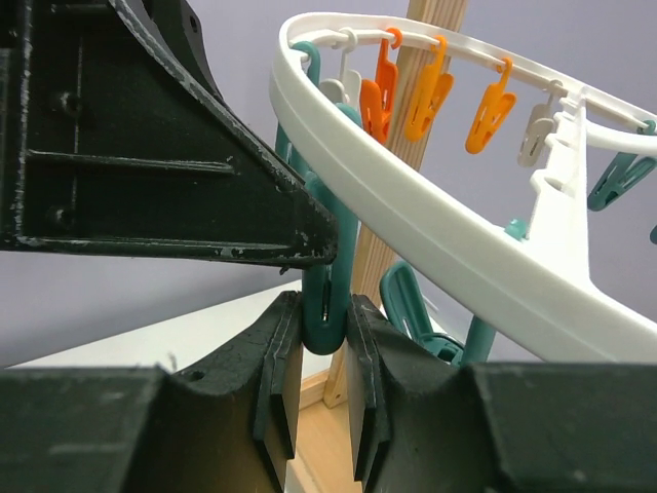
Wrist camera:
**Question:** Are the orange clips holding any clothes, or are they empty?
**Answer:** Empty

**Question:** What distance separates the hanging teal clip leg located at (325, 331) from the camera? (Unit: cm) Just the number.
**Answer:** 12.1

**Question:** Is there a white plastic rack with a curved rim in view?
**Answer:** Yes, a white plastic rack with a curved rim is in view.

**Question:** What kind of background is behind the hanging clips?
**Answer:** Behind them is a plain, pale greyish-purple wall with a light wooden post in front of it.

